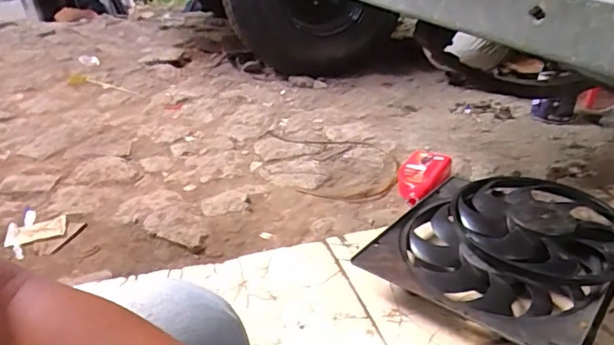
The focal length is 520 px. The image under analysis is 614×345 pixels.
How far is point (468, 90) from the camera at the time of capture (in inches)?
74.81

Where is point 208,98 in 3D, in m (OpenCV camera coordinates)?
(-0.317, -0.239, 1.732)

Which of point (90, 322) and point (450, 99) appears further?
point (450, 99)

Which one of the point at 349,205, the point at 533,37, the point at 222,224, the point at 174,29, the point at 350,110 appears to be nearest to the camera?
the point at 533,37

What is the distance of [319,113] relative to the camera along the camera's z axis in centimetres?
177.2

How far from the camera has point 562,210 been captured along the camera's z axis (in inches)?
41.24

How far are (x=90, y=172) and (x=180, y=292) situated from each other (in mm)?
1069

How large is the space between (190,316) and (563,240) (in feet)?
2.756

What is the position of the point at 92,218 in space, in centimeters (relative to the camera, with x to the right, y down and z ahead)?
(-47.5, 10.2, 119.4)

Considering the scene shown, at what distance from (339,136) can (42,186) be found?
801mm

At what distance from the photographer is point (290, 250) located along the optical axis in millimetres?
1117

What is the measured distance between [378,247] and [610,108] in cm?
111.9

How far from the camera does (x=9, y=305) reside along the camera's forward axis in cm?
27.1

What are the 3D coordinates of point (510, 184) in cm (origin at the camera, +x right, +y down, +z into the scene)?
(47.6, 2.7, 118.4)

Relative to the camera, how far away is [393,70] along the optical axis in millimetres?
2000

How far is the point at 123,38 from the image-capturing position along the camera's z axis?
92.25 inches

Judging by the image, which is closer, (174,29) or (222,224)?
(222,224)

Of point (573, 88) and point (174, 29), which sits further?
point (174, 29)

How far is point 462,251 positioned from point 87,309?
0.843 m

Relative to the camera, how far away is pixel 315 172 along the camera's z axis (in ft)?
4.674

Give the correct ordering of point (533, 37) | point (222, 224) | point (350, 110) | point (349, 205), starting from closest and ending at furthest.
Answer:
1. point (533, 37)
2. point (222, 224)
3. point (349, 205)
4. point (350, 110)

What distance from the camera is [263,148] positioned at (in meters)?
1.560

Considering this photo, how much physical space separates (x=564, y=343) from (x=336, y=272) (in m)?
0.441
